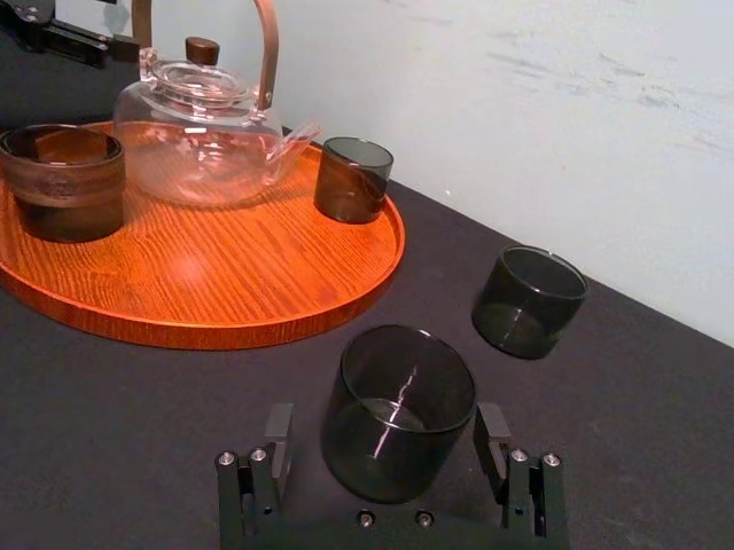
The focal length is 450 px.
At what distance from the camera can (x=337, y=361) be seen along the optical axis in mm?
283

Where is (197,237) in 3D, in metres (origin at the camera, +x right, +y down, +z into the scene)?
(-0.133, -0.034, 0.350)

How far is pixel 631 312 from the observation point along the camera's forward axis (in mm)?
419

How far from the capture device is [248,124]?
0.367 meters

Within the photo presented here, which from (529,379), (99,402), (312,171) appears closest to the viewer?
(99,402)

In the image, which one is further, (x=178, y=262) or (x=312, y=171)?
(x=312, y=171)

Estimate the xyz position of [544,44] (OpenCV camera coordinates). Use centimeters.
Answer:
(16.1, -22.0, 41.2)

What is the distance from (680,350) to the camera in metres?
0.386

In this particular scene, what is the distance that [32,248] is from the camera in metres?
0.295

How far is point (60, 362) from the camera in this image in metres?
0.236

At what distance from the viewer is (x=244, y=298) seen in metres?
0.305

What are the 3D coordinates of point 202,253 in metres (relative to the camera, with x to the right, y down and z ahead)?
(-0.124, -0.021, 0.335)

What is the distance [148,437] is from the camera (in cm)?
21.4

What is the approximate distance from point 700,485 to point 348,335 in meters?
0.232

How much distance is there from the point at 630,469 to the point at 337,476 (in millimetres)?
178

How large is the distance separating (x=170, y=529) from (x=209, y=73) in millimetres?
329

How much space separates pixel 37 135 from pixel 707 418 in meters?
0.513

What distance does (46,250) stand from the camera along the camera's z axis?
0.971 ft

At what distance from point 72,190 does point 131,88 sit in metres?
0.130

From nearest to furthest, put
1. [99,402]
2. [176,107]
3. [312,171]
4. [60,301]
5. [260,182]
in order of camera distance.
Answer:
1. [99,402]
2. [60,301]
3. [176,107]
4. [260,182]
5. [312,171]

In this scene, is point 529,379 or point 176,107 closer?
point 529,379

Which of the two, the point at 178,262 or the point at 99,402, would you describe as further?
the point at 178,262

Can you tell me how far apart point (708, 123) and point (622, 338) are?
0.190m
